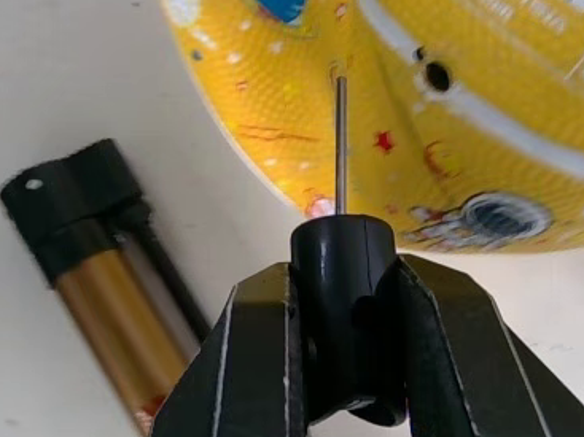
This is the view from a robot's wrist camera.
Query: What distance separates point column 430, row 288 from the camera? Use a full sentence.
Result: Seen from the camera, point column 430, row 288 lies at a depth of 3.3 in.
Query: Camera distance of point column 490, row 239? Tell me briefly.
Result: Point column 490, row 239 is at a depth of 5.6 in.
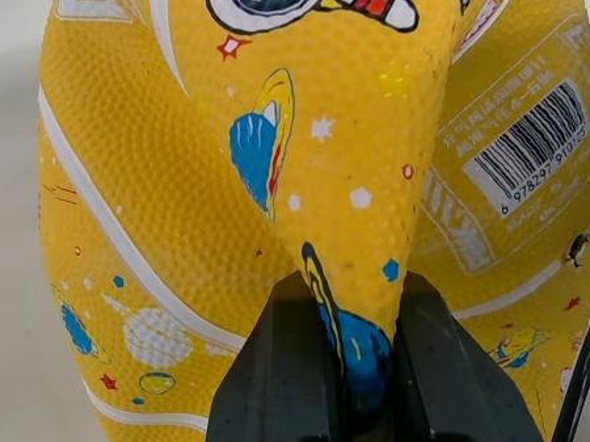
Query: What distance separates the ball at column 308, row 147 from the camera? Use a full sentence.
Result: Seen from the camera, the ball at column 308, row 147 lies at a depth of 2.6 in.
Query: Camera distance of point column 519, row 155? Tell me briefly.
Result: Point column 519, row 155 is at a depth of 4.3 in.
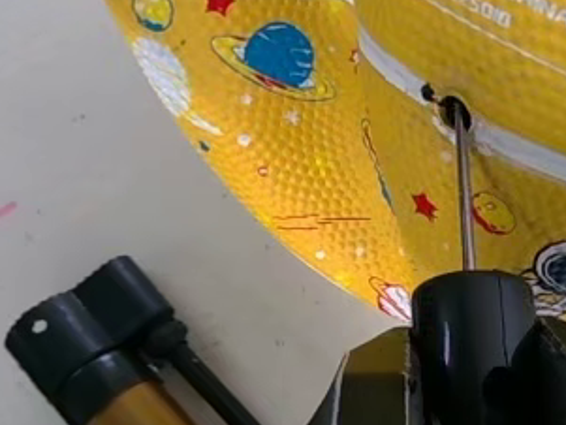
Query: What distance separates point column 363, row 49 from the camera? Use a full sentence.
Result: Seen from the camera, point column 363, row 49 lies at a depth of 5.1 in.
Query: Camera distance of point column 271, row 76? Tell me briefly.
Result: Point column 271, row 76 is at a depth of 6.1 in.
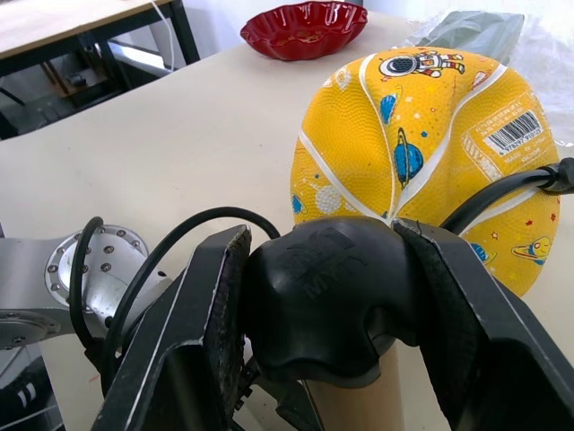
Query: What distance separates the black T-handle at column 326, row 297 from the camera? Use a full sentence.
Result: Seen from the camera, the black T-handle at column 326, row 297 lies at a depth of 2.8 in.
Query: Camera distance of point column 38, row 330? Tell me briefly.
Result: Point column 38, row 330 is at a depth of 8.1 in.
